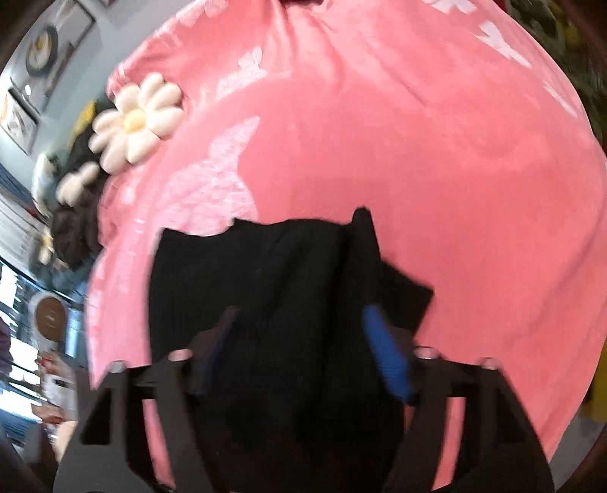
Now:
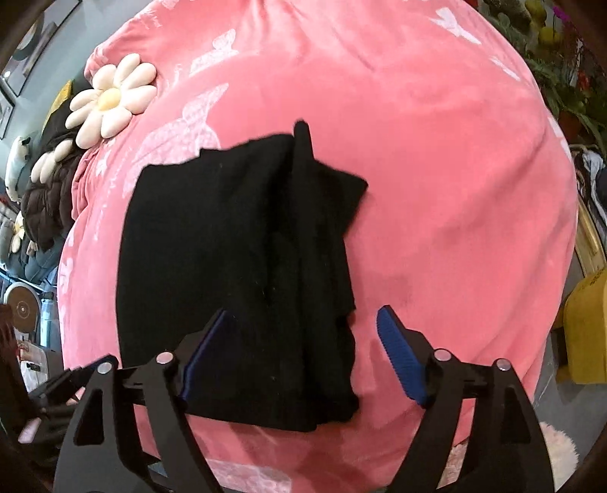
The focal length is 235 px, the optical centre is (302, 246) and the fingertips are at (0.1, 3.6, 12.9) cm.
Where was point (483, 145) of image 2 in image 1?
[555, 219]
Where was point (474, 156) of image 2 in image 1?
[548, 235]
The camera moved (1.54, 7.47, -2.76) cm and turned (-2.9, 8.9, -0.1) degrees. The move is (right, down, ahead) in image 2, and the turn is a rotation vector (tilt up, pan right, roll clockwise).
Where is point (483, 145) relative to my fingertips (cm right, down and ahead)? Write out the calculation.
In image 1: (555, 219)
Lens distortion: too large to triangulate
Depth ≈ 16.9 cm
Right of the camera ≈ 18.6 cm
Down from the camera ≈ -10.3 cm
Offset = (right, down, depth) − fingertips = (18.6, -10.3, 16.9) − (0.1, 3.6, 12.9) = (18.5, -13.9, 4.0) cm
If I closed now, would that point be between the fingertips? no
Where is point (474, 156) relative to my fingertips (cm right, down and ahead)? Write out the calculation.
In image 1: (548, 235)
Lens distortion: too large to triangulate
Depth ≈ 17.2 cm
Right of the camera ≈ 17.0 cm
Down from the camera ≈ -8.9 cm
Offset = (right, down, depth) − fingertips = (17.0, -8.9, 17.2) − (0.1, 3.6, 12.9) = (16.9, -12.5, 4.3) cm
If I closed now, would that point be between the fingertips? no
